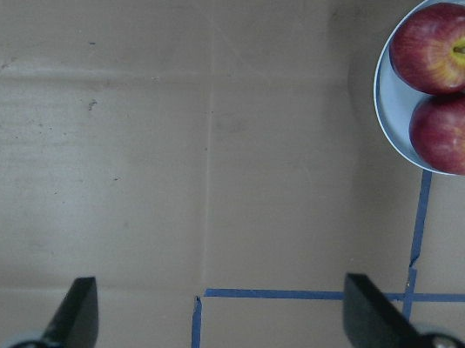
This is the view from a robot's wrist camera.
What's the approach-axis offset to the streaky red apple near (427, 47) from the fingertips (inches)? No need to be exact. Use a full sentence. Looking down the gripper's axis, the fingertips are behind the streaky red apple near (427, 47) by 7 in.
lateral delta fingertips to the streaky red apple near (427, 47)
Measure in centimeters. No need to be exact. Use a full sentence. The left/right gap between the gripper fingers and the streaky red apple near (427, 47) measures 18 cm right.
